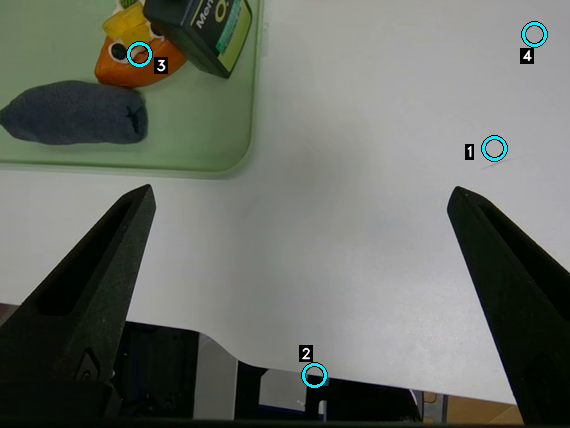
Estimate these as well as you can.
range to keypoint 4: 31.2 cm.
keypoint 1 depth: 31.4 cm.
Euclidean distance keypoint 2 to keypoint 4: 33.2 cm.
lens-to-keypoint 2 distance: 33.7 cm.
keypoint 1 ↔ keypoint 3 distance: 30.5 cm.
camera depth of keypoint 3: 32.5 cm.
